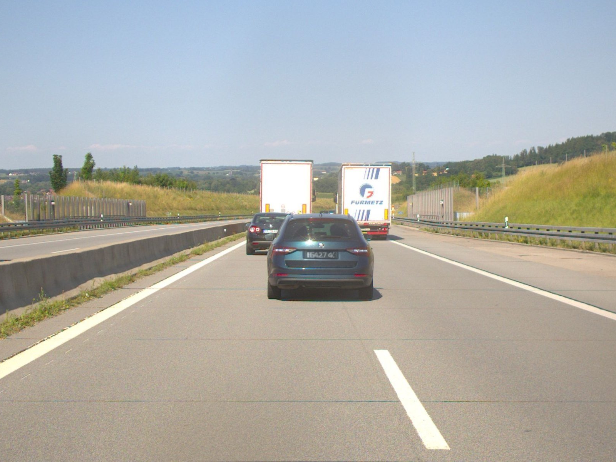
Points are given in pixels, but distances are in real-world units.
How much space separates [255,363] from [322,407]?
9.94 ft

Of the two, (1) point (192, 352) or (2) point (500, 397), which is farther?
(1) point (192, 352)

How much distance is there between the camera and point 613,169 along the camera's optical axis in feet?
222

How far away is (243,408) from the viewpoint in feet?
33.2

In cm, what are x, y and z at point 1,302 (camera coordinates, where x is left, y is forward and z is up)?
(390, 1677, -90)

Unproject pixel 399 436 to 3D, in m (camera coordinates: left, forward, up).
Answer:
(-0.61, 8.91, -1.38)

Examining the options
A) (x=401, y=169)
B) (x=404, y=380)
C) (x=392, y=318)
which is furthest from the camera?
(x=401, y=169)

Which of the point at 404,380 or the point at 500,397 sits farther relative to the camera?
the point at 404,380

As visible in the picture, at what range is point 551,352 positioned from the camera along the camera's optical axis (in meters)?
14.3

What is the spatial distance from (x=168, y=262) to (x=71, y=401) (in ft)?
80.7

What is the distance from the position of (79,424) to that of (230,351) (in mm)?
4840

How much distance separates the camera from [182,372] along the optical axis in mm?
12351

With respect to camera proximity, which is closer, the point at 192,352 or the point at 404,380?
the point at 404,380

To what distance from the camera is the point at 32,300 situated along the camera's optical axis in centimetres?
1856

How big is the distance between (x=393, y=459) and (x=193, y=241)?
35802mm

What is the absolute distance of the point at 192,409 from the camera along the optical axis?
1007 centimetres

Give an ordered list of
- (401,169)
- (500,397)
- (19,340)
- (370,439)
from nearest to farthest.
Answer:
(370,439)
(500,397)
(19,340)
(401,169)

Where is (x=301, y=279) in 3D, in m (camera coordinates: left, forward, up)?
(0.10, 20.17, -0.73)

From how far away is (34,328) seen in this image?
16552 millimetres

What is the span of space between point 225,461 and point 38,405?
2.70 metres

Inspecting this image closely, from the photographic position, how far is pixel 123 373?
12282 millimetres

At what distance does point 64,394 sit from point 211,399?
4.16 ft

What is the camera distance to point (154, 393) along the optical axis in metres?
10.9
